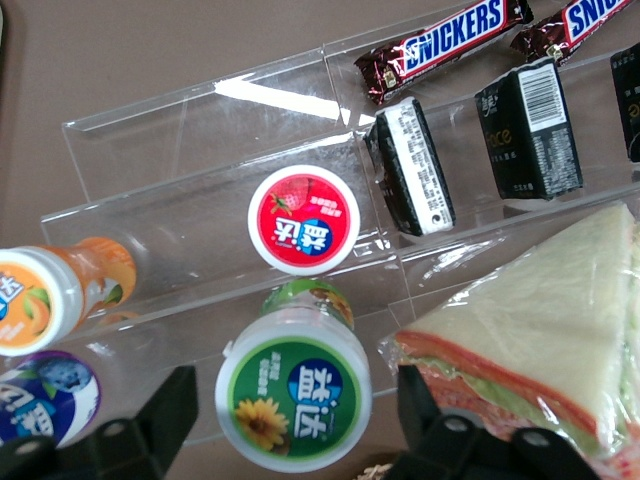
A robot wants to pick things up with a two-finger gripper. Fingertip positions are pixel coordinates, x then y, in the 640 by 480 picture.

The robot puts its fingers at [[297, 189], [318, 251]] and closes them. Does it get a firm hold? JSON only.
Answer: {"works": false, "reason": "too_narrow"}

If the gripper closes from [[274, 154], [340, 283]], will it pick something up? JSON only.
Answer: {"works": true}

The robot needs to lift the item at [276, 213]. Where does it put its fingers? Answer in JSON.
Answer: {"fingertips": [[284, 155], [331, 283]]}

